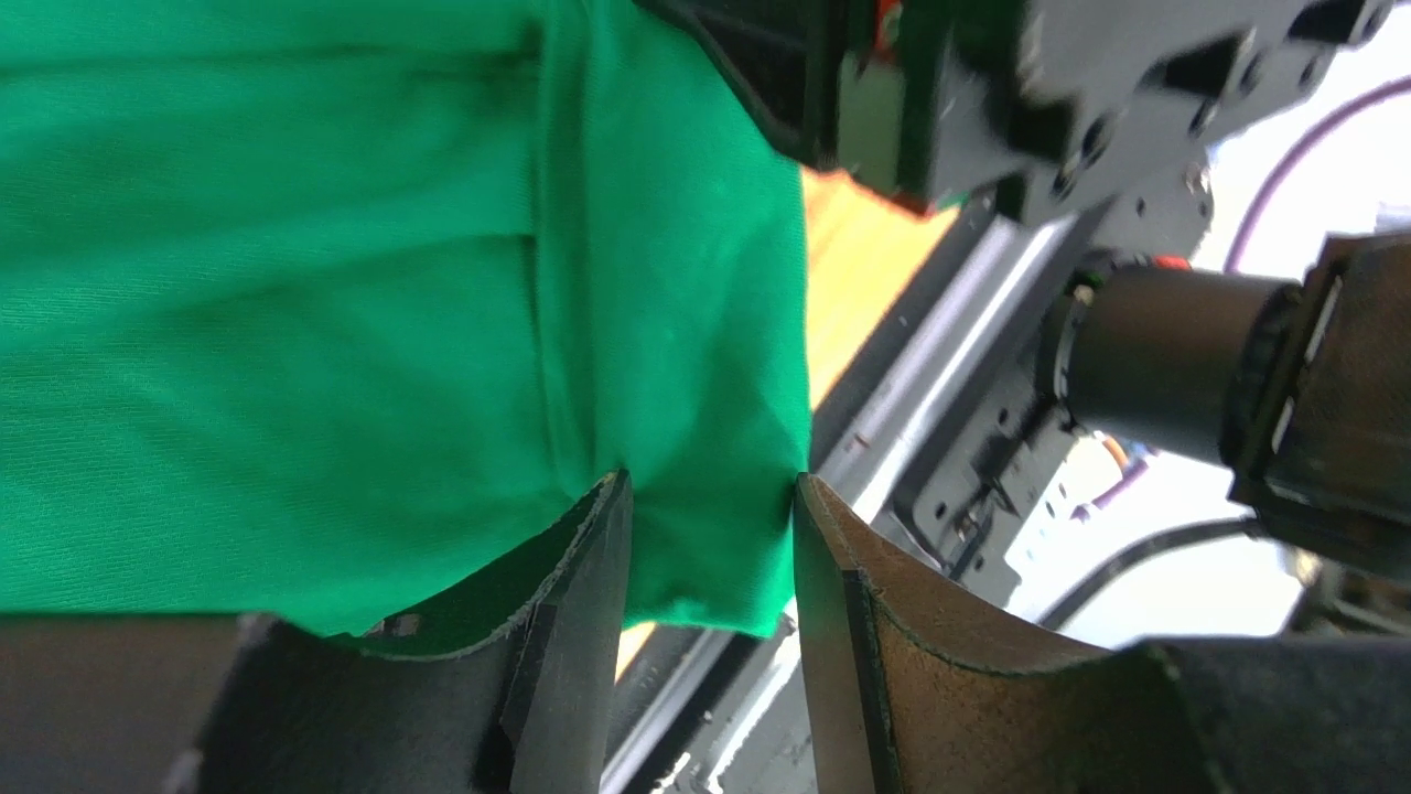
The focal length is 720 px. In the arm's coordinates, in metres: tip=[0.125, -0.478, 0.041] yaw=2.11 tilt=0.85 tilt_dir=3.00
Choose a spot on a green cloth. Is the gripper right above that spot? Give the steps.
Green cloth: at (404, 224)
Spot straight below the gripper: (712, 495)
Offset right in the image ≈ -0.050 m
Offset up in the image ≈ 0.054 m
Image right, in the arm's axes = (cos(yaw), sin(yaw)) = (cos(2.11), sin(2.11)) = (-0.513, 0.858)
Image up, in the arm's axes = (-sin(yaw), cos(yaw)) = (-0.858, -0.513)
Move = offset right · image right + offset up · image up = -0.050 · (-0.513, 0.858) + 0.054 · (-0.858, -0.513) = (-0.021, -0.071) m
New position = tip + move = (0.125, -0.478) + (-0.021, -0.071) = (0.104, -0.549) m
Length of the move = √((-0.021)² + (-0.071)²) = 0.074 m
Lined up (within 0.02 m)? 0.074 ≥ 0.02, so no
